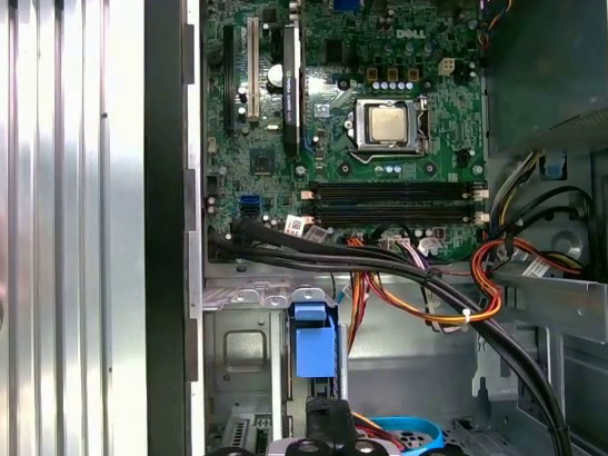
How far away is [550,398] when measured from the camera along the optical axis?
0.873 feet

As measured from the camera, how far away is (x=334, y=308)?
9.67 inches

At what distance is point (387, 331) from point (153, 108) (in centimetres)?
27.4

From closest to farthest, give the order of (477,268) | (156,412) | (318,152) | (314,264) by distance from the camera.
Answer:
(156,412)
(314,264)
(477,268)
(318,152)

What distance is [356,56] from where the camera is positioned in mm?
388

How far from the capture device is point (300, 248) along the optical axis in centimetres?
30.5

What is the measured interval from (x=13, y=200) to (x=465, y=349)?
423 mm

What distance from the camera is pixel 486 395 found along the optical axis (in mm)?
338

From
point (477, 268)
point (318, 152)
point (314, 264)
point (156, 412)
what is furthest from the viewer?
point (318, 152)

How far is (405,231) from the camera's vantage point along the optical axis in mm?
368

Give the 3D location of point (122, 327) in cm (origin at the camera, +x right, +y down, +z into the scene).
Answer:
(-15.8, 8.7, 37.8)

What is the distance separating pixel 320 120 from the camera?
0.38 metres

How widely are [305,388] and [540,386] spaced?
0.499 ft

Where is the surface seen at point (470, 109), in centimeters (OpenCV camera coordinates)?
(14.9, -10.5, 39.3)

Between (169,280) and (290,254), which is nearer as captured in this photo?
(169,280)

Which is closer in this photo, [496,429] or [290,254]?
[290,254]

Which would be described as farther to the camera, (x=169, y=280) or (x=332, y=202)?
(x=332, y=202)

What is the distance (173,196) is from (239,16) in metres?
0.24

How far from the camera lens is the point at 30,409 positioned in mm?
372

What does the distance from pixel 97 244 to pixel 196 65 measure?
0.22 m

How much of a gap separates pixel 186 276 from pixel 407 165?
238 mm

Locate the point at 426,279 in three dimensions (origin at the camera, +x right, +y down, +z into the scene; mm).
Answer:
(89, 38, 318)

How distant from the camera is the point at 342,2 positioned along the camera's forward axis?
38.7 cm
